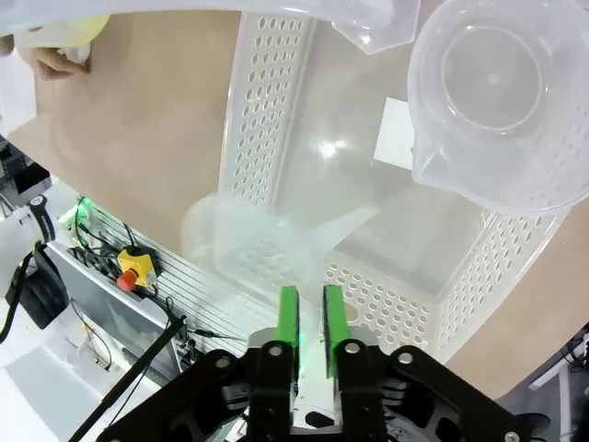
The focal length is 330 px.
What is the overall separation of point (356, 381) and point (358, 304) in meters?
0.205

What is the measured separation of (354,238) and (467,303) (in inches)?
4.67

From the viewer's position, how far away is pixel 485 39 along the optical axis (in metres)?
0.178

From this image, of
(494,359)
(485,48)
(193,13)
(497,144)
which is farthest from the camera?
(494,359)

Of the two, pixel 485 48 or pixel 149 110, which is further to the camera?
pixel 149 110

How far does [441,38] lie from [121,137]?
374 millimetres

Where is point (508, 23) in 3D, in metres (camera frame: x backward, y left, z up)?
(-0.164, -0.144, 0.137)

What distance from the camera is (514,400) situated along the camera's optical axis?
4.812 ft

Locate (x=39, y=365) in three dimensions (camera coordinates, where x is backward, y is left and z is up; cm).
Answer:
(-98.1, 105.4, -57.0)

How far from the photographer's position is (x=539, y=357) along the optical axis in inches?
10.81

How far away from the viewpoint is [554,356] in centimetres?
126.4

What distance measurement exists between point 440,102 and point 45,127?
60.8cm

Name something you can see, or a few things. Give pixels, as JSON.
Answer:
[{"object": "blurred clear beaker", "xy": [249, 240]}]

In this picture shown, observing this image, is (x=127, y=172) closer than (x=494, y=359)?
No

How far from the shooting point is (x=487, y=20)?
170mm

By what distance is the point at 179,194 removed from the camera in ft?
1.240

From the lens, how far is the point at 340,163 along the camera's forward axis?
10.80 inches

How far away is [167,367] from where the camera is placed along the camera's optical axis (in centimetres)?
93.0
